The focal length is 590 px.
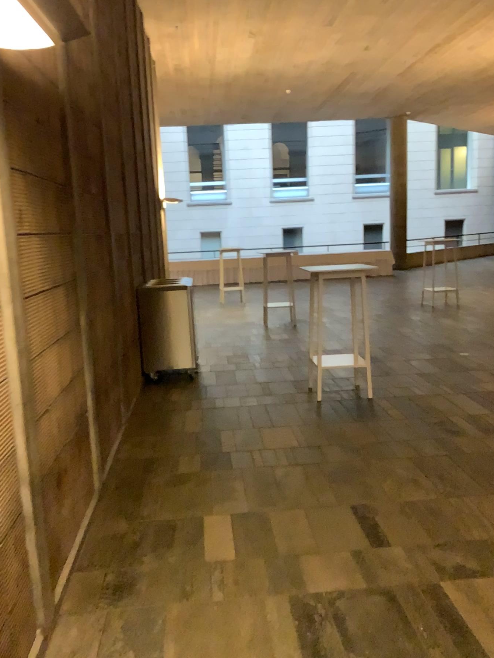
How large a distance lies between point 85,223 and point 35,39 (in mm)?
2006

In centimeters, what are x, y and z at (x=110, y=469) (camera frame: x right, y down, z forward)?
(-91, 94, 394)

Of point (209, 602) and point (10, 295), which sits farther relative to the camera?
point (209, 602)

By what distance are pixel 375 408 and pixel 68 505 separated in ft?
9.17

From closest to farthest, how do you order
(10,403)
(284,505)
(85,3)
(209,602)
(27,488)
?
(85,3) < (10,403) < (27,488) < (209,602) < (284,505)

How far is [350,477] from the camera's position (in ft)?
12.0

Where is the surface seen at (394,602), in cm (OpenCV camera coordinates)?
(61, 112, 246)

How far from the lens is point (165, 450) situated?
426 centimetres

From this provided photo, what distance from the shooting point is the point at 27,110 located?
2440mm

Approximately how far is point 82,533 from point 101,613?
64cm

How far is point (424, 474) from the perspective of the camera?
3.62 m

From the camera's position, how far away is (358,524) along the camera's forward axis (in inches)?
121

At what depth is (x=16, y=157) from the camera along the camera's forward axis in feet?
7.40

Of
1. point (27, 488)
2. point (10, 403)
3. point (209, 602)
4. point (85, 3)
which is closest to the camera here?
point (85, 3)

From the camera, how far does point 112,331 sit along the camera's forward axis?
4535mm

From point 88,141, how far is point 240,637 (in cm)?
293

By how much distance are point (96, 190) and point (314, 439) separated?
2349 mm

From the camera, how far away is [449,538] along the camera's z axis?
2909 millimetres

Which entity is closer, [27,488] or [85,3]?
[85,3]

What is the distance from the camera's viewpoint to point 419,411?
477 centimetres

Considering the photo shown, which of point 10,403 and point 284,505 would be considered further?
point 284,505

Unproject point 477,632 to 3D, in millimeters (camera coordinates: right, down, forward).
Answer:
(873, 1150, 2275)

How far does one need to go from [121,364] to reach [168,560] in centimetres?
222
